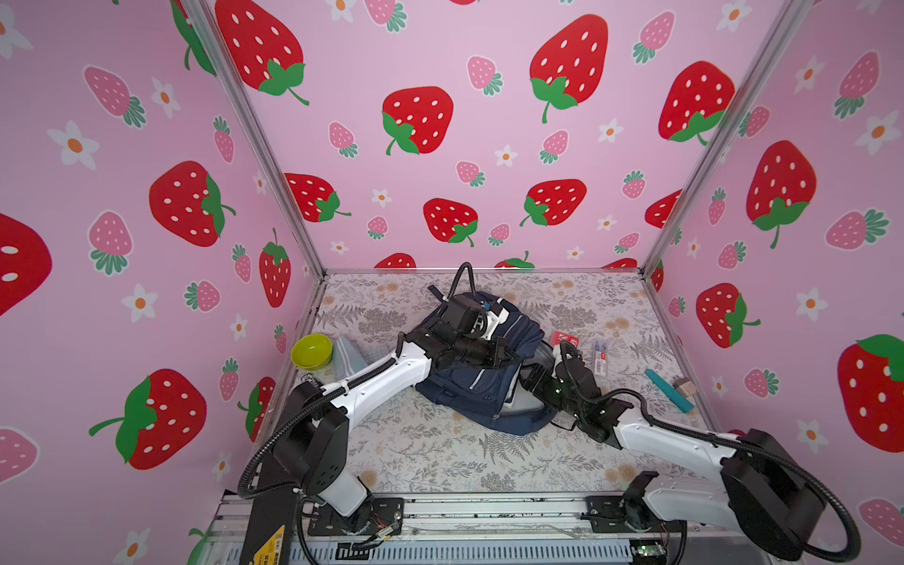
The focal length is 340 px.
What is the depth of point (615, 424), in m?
0.602
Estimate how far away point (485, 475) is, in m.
0.813
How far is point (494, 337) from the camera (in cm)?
71.3
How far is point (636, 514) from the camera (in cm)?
65.6
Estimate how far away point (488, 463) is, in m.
0.831
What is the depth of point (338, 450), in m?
0.457
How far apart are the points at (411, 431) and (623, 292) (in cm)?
83.6
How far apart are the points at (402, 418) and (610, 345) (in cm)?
64.6
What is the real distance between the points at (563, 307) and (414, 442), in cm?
63.3
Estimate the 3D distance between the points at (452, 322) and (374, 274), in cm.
68.7
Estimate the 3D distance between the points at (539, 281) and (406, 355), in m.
0.757
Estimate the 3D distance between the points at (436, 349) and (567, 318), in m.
0.631
